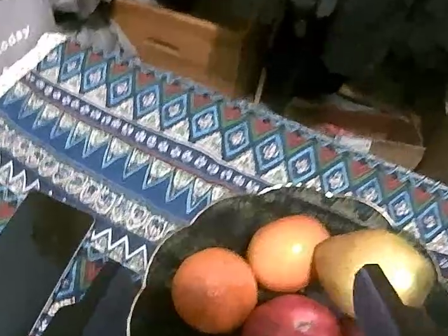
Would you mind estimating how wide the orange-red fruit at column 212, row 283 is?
Roughly 2 inches
